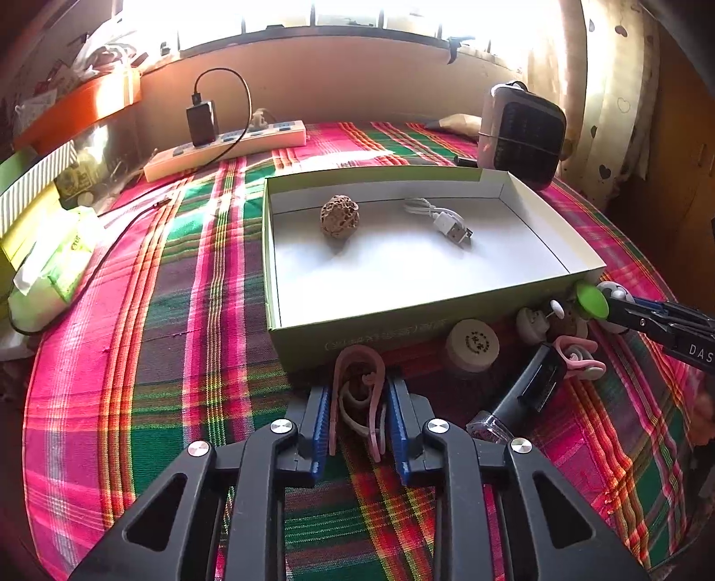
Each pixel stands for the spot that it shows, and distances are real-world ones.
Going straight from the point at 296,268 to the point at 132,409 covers 136 mm.
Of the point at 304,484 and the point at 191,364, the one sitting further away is the point at 191,364.
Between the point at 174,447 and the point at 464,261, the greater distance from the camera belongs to the point at 464,261.
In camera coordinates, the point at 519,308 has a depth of 143 mm.
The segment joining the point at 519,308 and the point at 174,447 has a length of 201 mm.
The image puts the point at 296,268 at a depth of 174 mm.
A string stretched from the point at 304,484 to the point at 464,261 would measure 175 mm.
